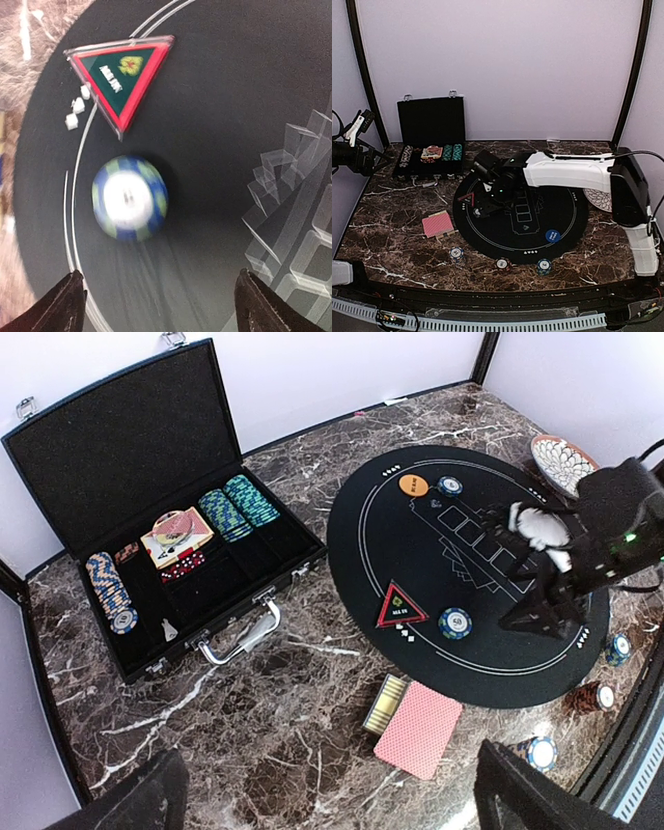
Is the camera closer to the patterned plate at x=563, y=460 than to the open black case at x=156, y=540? No.
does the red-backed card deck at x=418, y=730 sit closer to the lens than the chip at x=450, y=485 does Yes.
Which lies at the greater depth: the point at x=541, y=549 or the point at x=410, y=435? The point at x=410, y=435.
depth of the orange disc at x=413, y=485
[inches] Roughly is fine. ~22 inches.
